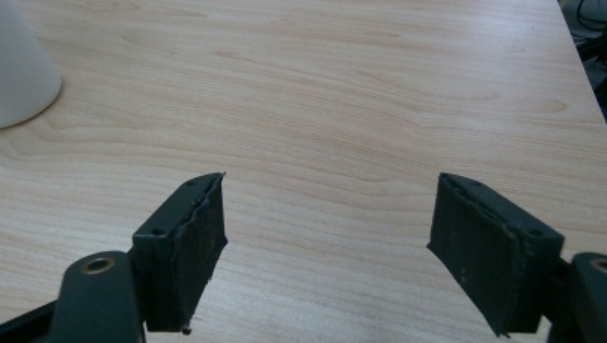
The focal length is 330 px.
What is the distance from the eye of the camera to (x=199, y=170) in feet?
0.623

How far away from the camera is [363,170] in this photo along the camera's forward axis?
0.188 metres

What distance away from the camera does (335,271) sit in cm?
15.2

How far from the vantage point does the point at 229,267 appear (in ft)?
0.506

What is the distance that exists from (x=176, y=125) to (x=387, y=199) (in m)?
0.141

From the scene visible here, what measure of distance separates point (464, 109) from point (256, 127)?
137 millimetres

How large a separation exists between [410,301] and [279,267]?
0.061m

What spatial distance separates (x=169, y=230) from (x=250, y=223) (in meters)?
0.102

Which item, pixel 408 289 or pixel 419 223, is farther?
pixel 419 223

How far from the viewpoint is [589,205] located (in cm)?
17.1

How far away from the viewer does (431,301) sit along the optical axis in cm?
14.3

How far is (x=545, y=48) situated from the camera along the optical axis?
25.6cm

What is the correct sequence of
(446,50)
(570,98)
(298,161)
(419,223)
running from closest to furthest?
1. (419,223)
2. (298,161)
3. (570,98)
4. (446,50)

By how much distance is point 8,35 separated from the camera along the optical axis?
0.635 ft

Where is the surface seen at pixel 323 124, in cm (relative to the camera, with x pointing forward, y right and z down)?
(21.1, 1.3, -3.1)

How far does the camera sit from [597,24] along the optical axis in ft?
3.948

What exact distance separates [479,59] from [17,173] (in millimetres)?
323

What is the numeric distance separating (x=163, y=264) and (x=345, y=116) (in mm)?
168

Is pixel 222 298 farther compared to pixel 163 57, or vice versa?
pixel 163 57

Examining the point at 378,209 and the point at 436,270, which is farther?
the point at 378,209

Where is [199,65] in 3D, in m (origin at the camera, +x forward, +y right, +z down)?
(0.253, -0.081, -0.082)

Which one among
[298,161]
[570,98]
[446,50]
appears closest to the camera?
[298,161]

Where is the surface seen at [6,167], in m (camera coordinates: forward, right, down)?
(0.194, -0.180, -0.002)
